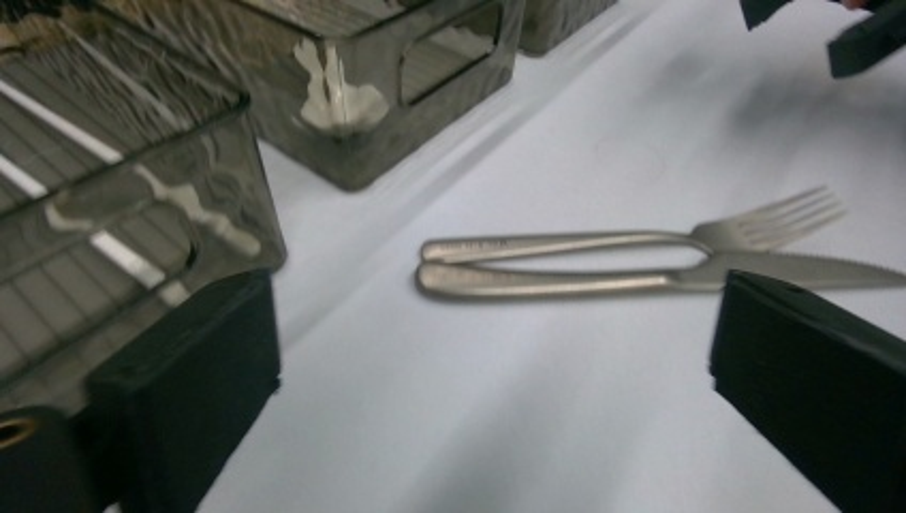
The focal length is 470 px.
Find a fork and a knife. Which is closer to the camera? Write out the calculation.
Fork: at (763, 229), depth ≈ 23.3 cm
Knife: at (810, 272), depth ≈ 21.1 cm
Compare the depths: 21.1 < 23.3
Closer: knife
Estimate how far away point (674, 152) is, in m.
0.27
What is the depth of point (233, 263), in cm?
17.3
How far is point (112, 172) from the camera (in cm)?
12.1
